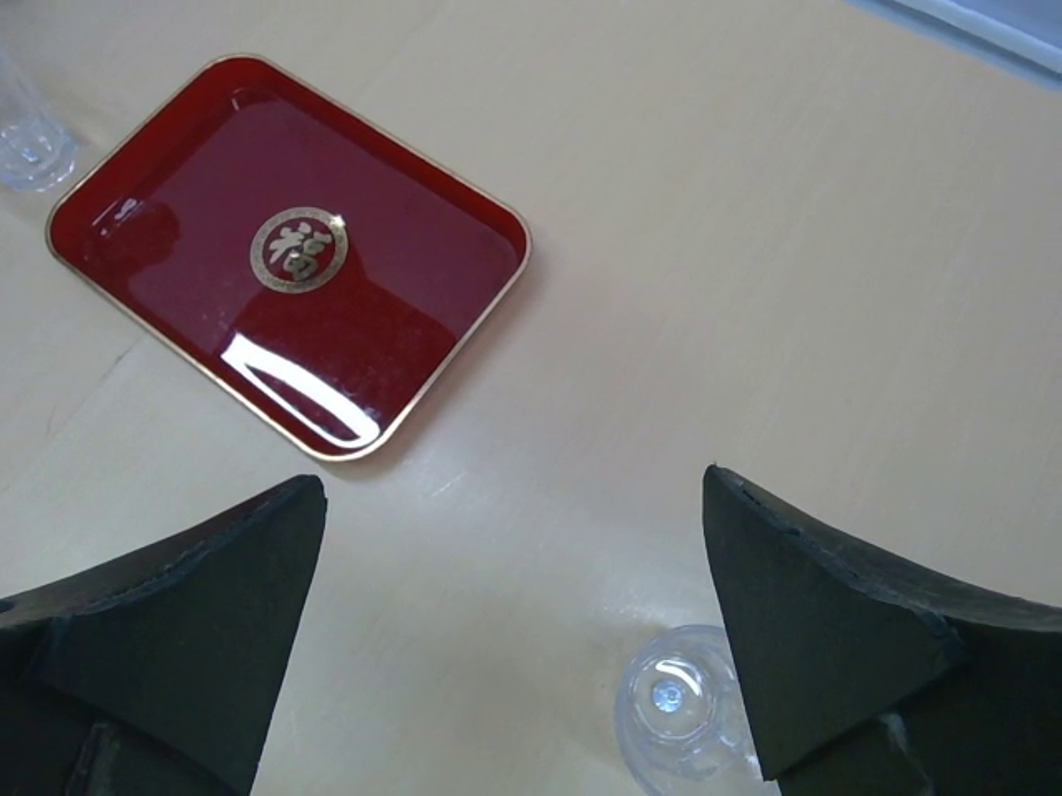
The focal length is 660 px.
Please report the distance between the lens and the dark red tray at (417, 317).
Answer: Around 14.0 inches.
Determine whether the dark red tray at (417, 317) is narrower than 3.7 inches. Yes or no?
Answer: no
